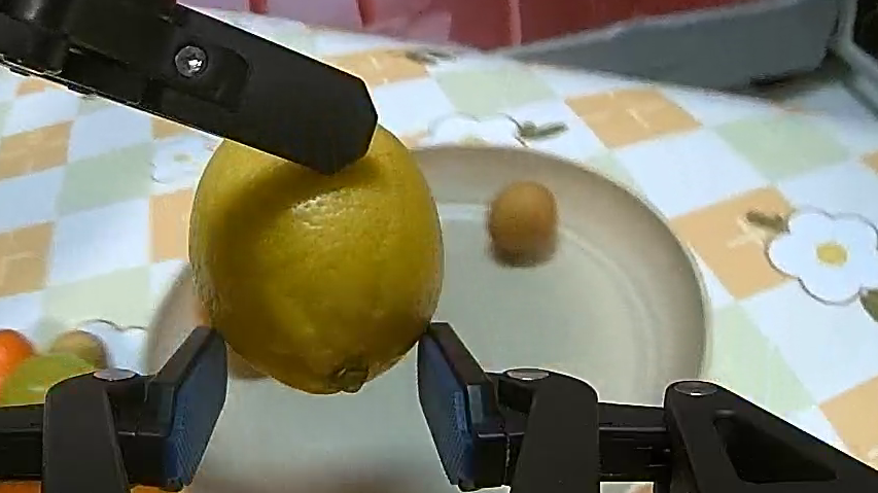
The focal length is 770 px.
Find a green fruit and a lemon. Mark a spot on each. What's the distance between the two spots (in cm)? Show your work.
Green fruit: at (23, 380), depth ≈ 24.5 cm
Lemon: at (319, 277), depth ≈ 13.0 cm
Gap in the image plane ≈ 11.8 cm
Depth gap = 24.5 − 13.0 = 11.5 cm
Total distance = √(gap in the image plane² + depth gap²) = √(11.8² + 11.5²) = 16.5 cm
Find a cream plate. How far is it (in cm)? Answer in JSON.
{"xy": [296, 472], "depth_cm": 24.0}
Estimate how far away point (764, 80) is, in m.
1.14
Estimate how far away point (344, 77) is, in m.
0.14
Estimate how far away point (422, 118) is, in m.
0.41
